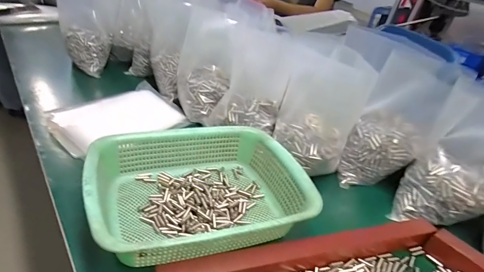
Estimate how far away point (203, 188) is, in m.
0.393
